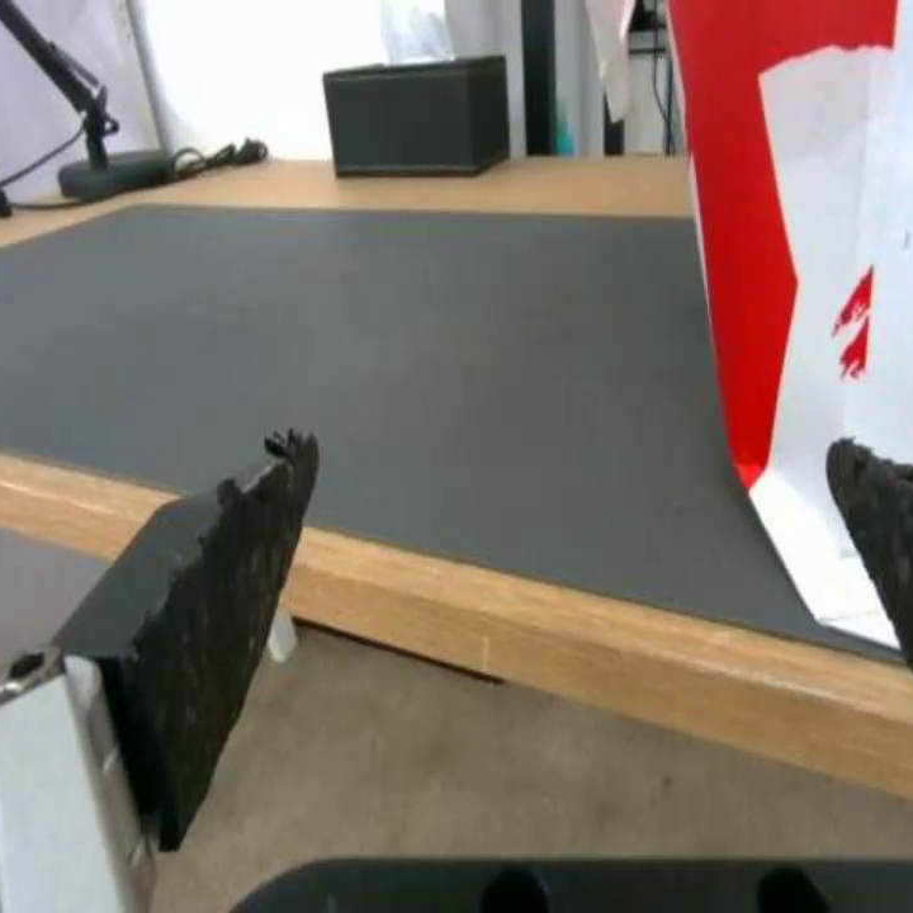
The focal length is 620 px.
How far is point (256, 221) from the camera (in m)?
0.632
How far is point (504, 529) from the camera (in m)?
0.247
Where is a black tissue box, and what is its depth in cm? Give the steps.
Position in the image: (414, 118)
Edges: (330, 127), (508, 113)
Size in the image = √((508 − 330)² + (127 − 113)²) = 179 px
True size ≈ 22.2 cm
Distance from the camera = focal length × true size / size in the image = 620 × 22.2 / 179 = 76.9 cm
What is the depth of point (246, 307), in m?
0.440
